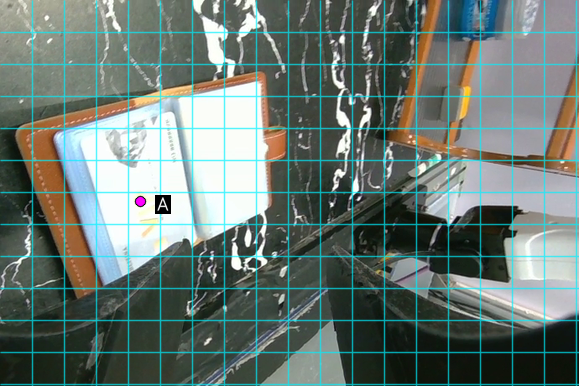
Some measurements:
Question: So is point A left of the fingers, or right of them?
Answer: left

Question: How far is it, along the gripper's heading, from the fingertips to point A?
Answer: approx. 0.045 m

